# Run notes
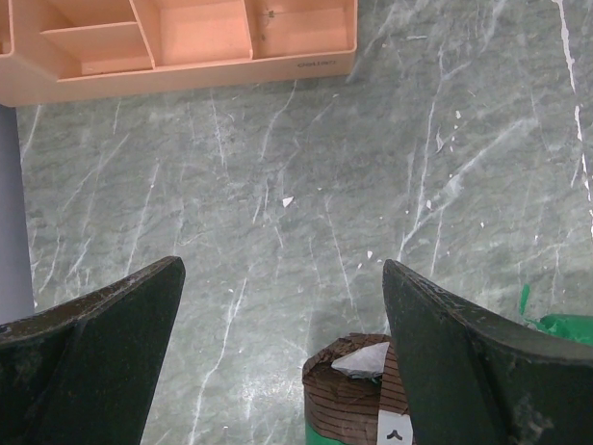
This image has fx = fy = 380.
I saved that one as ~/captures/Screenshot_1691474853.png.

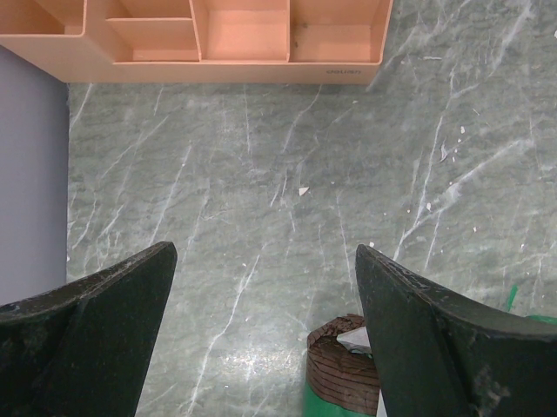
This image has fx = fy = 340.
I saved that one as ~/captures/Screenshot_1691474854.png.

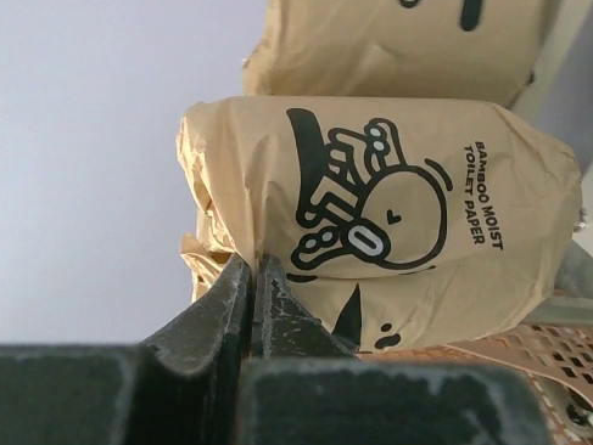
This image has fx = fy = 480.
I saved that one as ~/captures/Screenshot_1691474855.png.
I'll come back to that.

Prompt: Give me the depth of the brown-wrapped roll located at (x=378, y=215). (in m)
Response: 0.156 m

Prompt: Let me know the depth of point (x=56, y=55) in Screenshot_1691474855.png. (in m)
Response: 0.410 m

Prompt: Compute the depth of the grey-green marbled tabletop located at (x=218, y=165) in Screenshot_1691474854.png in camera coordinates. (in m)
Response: 0.344 m

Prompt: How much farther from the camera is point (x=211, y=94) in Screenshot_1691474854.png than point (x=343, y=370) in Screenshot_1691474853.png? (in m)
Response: 0.096 m

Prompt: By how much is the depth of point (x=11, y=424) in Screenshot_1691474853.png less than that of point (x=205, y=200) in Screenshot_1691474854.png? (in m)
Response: 0.279 m

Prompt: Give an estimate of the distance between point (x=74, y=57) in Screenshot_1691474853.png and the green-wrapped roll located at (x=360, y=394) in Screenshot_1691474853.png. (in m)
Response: 0.353 m

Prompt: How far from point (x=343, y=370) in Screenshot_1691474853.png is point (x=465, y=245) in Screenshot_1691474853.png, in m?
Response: 0.157 m

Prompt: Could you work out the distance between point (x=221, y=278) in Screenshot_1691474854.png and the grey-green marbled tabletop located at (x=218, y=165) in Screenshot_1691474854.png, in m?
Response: 0.113 m

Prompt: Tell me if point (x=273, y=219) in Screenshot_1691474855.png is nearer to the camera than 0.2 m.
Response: yes

